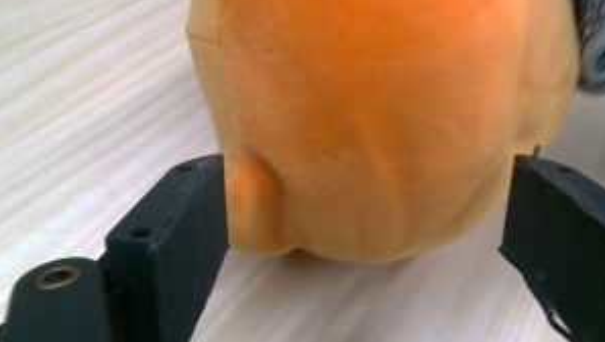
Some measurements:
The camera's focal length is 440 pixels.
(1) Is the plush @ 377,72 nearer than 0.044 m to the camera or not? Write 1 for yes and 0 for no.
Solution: 0
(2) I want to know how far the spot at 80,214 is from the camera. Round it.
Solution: 0.16 m
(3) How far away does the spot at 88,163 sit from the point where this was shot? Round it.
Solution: 0.17 m
